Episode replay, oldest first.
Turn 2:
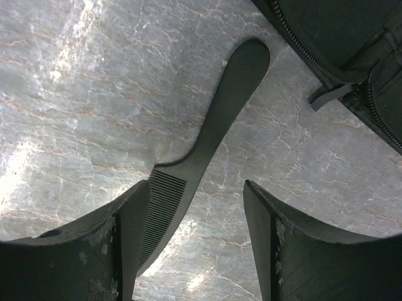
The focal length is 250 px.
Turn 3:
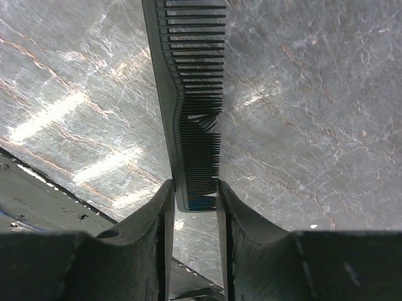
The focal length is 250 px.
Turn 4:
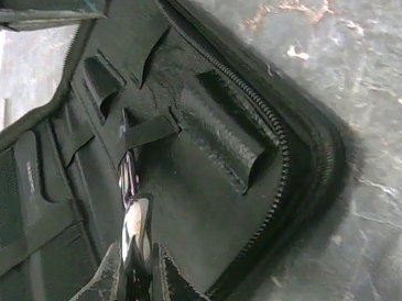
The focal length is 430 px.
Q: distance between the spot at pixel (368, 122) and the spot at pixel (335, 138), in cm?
1.0 cm.
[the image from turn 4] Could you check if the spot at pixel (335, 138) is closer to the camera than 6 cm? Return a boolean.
False
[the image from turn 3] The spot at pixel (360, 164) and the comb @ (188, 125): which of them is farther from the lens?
The spot at pixel (360, 164).
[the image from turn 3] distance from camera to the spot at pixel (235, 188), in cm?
18.0 cm.
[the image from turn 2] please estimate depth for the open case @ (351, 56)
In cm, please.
12.4 cm.
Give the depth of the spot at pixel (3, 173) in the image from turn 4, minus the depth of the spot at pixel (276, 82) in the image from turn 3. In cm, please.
24.2 cm.
